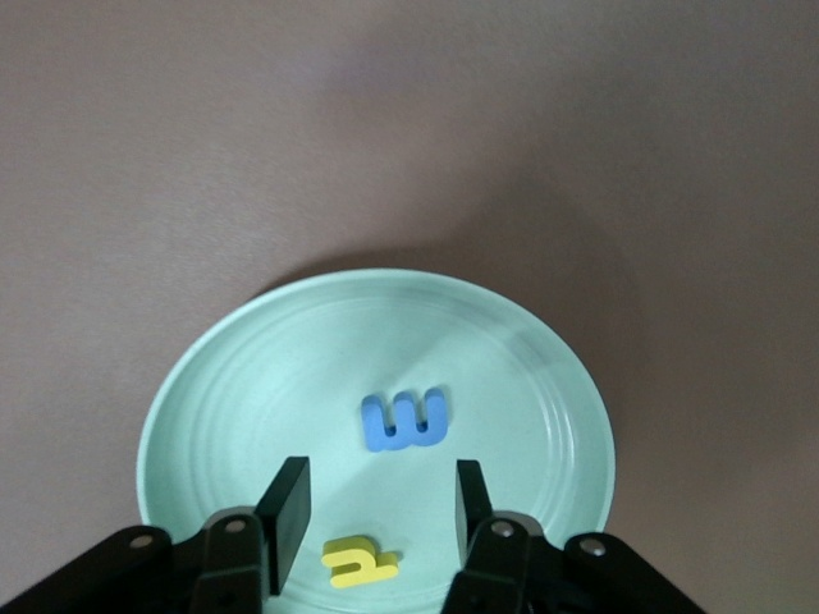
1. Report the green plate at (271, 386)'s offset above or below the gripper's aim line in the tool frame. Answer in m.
0.026m up
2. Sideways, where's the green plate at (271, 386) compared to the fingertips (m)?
0.051m to the left
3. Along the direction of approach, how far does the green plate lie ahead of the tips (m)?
0.052m
